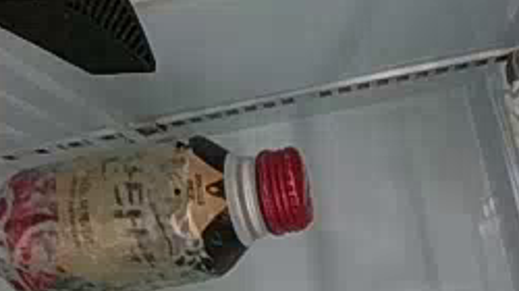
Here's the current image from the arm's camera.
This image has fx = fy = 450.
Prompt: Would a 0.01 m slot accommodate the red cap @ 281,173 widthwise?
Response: no

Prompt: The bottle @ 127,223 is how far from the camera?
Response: roughly 0.176 m

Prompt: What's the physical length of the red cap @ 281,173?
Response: roughly 0.034 m

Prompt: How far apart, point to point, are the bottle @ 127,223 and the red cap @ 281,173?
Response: roughly 0.063 m

